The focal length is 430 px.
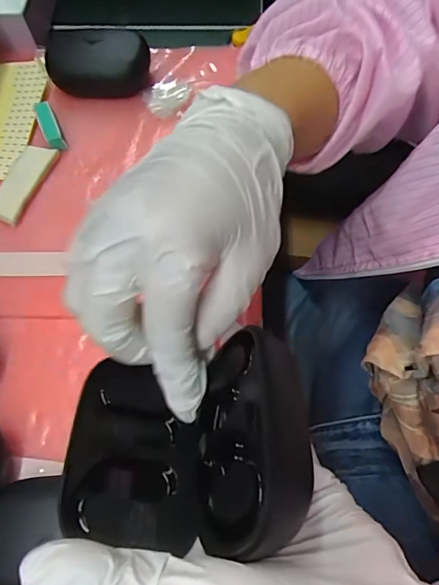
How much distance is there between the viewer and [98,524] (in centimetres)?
16.3

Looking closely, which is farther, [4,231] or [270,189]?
[4,231]

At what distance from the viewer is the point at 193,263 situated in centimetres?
16.1

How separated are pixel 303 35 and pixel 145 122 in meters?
0.165

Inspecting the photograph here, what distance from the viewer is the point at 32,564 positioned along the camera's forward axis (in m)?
0.136

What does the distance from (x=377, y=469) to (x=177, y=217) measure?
24.4 cm

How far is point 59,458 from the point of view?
0.858 feet

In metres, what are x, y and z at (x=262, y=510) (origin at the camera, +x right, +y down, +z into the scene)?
(0.014, 0.071, 0.140)

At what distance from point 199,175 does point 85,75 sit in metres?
0.247

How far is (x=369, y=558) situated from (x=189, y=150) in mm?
171

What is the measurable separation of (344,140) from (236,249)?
11.6 centimetres

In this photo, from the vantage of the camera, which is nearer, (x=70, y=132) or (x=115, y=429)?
(x=115, y=429)

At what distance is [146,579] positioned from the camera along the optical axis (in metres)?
0.137

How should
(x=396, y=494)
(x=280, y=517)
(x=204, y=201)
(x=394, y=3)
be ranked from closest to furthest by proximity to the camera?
(x=280, y=517)
(x=204, y=201)
(x=394, y=3)
(x=396, y=494)

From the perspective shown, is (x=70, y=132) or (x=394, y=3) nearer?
(x=394, y=3)

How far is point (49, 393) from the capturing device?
27.9 cm

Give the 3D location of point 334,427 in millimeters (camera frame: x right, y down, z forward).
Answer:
(88, 104, 331)

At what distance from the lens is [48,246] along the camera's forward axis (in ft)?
1.040

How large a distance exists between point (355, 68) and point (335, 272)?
0.178 m

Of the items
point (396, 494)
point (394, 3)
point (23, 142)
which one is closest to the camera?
point (394, 3)

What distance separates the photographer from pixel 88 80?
14.05 inches

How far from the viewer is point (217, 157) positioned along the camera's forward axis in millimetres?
177

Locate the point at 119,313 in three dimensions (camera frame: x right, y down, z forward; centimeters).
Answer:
(-4.1, 0.8, 17.4)
